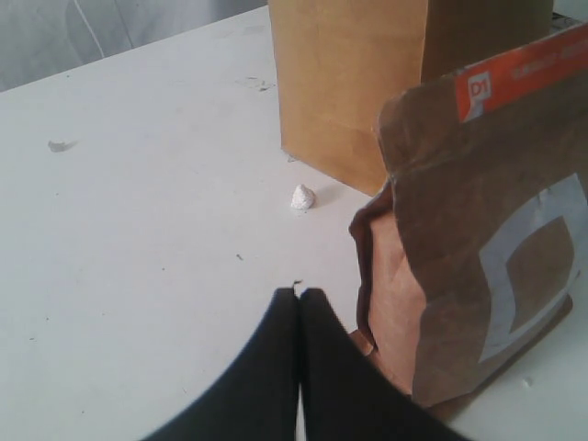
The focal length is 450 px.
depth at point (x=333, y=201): 0.357 m
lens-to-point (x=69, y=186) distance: 0.430 m
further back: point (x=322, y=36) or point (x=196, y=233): point (x=196, y=233)
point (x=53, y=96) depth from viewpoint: 0.594 m
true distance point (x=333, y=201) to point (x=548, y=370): 0.179 m
